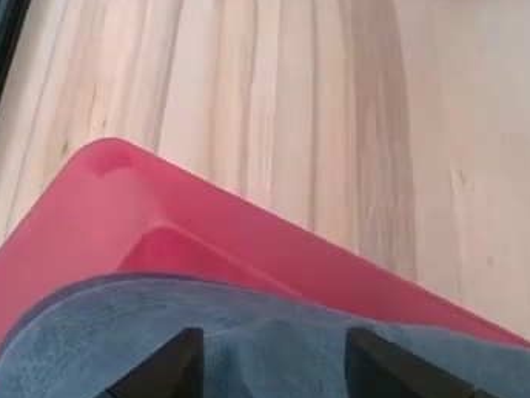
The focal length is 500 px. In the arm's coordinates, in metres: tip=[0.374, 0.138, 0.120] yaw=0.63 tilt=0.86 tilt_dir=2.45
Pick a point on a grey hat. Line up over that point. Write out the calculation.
Grey hat: pixel (259, 355)
Spot straight below the gripper: (300, 385)
Offset right in the image: about -0.010 m
Offset up in the image: about 0.008 m
Image right, in the arm's axes = (cos(yaw), sin(yaw)) = (cos(0.63), sin(0.63)) = (0.808, 0.589)
Image up, in the arm's axes = (-sin(yaw), cos(yaw)) = (-0.589, 0.808)
Move = offset right * image right + offset up * image up = -0.010 * (0.808, 0.589) + 0.008 * (-0.589, 0.808) = (-0.013, 0.001) m
New position = tip + move = (0.374, 0.138) + (-0.013, 0.001) = (0.361, 0.139) m
Length of the move = sqrt((-0.013)^2 + 0.001^2) = 0.013 m
Lined up already (within 0.02 m)? 0.013 < 0.02, so yes
